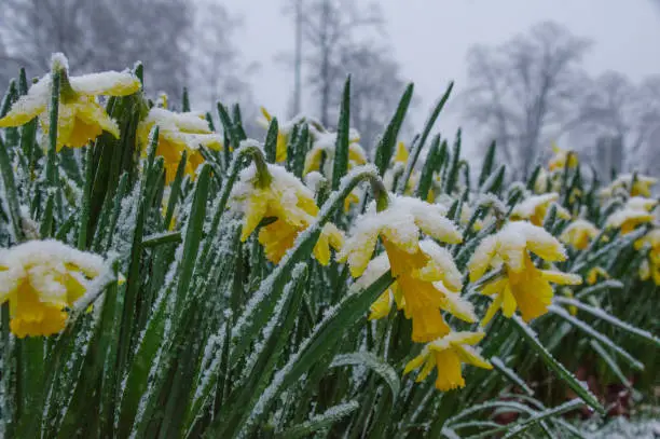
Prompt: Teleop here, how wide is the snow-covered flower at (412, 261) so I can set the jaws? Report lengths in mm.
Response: ~78 millimetres

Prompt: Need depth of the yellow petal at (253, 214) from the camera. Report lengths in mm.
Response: ~425 millimetres

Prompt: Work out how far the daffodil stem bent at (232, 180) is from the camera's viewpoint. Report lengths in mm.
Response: ~412 millimetres

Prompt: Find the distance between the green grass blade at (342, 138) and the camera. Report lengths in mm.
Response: ~561 millimetres

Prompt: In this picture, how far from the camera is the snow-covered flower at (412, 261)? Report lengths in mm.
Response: ~399 millimetres

